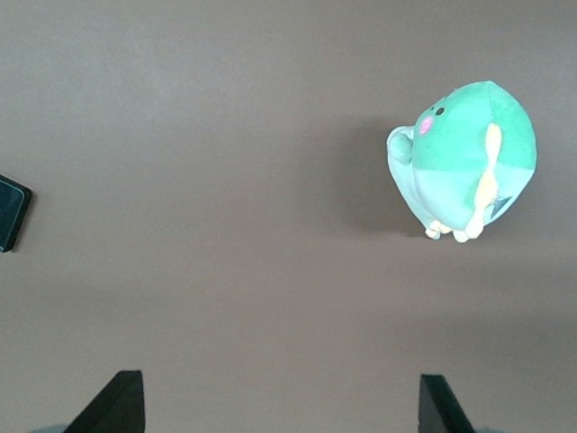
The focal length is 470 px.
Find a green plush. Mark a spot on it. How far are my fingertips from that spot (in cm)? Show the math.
Where the fingertips would meet: pixel (286, 385), depth ≈ 16.4 cm
Green plush: pixel (461, 164), depth ≈ 38.4 cm
Forward = object depth - fingertip depth = 38.4 - 16.4 = 22.0 cm
Right of the fingertips ≈ 12.9 cm
Down from the fingertips ≈ -10.1 cm
Total distance = √(forward² + right² + down²) = √(22.0² + 12.9² + (-10.1)²) = 27.4 cm
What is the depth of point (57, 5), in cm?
54.4
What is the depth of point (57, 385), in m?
0.604
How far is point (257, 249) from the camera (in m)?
0.572
